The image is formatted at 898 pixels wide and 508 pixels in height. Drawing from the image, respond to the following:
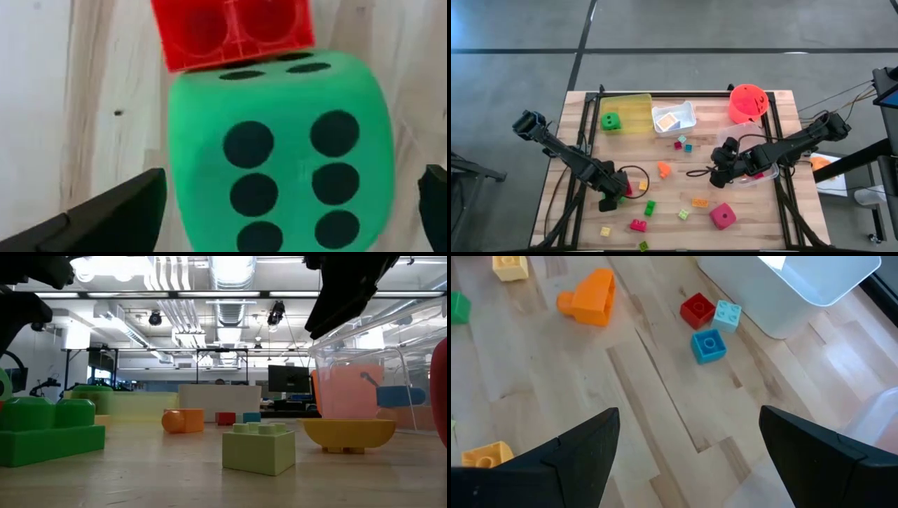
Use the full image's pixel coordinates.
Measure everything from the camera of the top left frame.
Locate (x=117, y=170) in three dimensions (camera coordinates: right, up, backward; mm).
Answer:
(-58, -25, -205)

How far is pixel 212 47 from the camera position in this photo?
0.147 meters

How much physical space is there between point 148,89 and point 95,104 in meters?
0.029

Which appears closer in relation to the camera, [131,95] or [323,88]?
[323,88]

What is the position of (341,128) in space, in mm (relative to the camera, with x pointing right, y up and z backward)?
(35, -1, -103)

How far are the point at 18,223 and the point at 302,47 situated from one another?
18.7cm

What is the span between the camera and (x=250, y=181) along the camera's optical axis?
4.27 inches

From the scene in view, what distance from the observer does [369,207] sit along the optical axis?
0.112 meters

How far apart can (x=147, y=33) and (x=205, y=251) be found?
0.371 feet

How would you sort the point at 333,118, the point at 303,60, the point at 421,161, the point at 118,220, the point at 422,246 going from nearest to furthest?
the point at 118,220, the point at 333,118, the point at 303,60, the point at 421,161, the point at 422,246

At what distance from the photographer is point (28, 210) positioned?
0.212 meters

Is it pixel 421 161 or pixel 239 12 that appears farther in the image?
pixel 421 161

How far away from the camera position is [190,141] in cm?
10.8

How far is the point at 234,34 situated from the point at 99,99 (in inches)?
3.41

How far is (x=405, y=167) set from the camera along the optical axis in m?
0.207

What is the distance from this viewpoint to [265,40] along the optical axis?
0.146 m

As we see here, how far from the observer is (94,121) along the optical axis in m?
0.196
